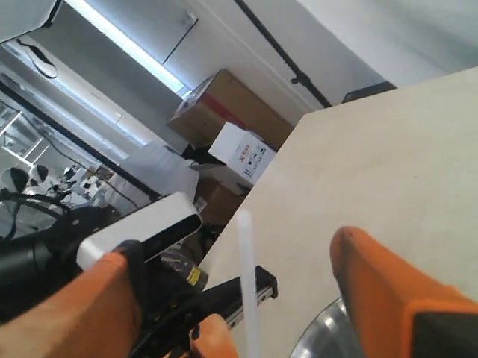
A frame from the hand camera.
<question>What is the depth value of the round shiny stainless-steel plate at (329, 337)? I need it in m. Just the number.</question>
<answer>0.450</answer>
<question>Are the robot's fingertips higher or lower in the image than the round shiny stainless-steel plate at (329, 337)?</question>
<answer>higher</answer>
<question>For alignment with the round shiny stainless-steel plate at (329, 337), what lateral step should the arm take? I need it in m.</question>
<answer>0.112 right</answer>
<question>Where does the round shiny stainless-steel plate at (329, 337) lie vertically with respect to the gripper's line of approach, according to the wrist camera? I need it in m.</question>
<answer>0.281 down</answer>
